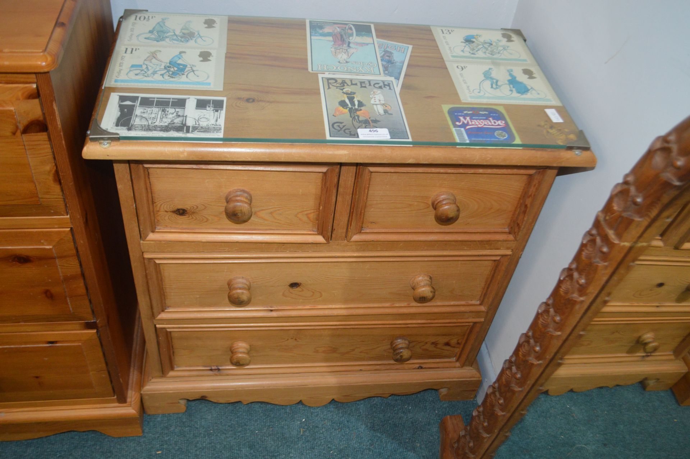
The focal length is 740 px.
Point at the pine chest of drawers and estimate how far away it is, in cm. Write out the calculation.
Position in the image: (321, 239)
Edges: (135, 266), (594, 163)
Size in pixels = sqrt((594 - 135)^2 + (266 - 163)^2) = 470 px
Real size ≈ 62.7 cm
Distance = focal length * real size / size in pixels = 740 * 62.7 / 470 = 98.7 cm
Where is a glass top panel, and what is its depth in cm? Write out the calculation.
Position in the image: (297, 92)
Edges: (103, 89), (562, 106)
Size in pixels = sqrt((562 - 103)^2 + (106 - 89)^2) = 459 px
Real size ≈ 57.1 cm
Distance = focal length * real size / size in pixels = 740 * 57.1 / 459 = 92.1 cm
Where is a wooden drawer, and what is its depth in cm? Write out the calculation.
Position in the image: (321, 281)
Edges: (153, 284), (501, 270)
Size in pixels = sqrt((501 - 153)^2 + (284 - 270)^2) = 348 px
Real size ≈ 48.5 cm
Distance = focal length * real size / size in pixels = 740 * 48.5 / 348 = 103.1 cm
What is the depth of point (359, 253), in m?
1.00
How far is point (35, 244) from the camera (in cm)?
89.3
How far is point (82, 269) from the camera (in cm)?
92.9
